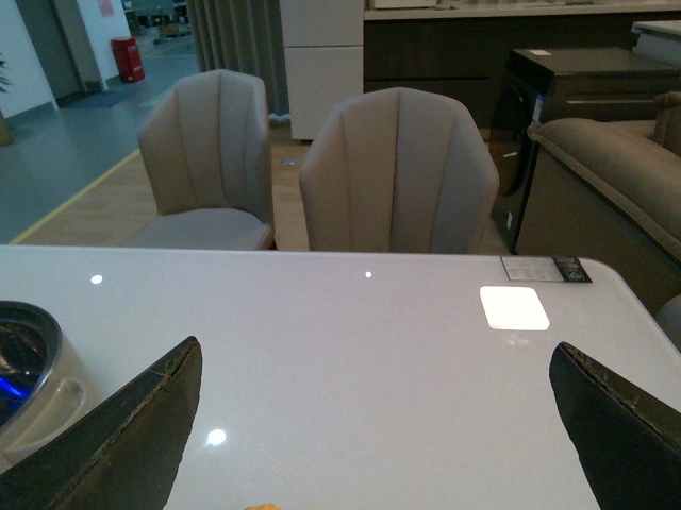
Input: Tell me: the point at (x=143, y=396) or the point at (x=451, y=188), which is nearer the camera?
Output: The point at (x=143, y=396).
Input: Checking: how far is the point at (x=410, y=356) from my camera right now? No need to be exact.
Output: Approx. 599 millimeters.
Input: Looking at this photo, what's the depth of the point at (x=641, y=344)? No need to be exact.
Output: Approx. 614 millimeters.
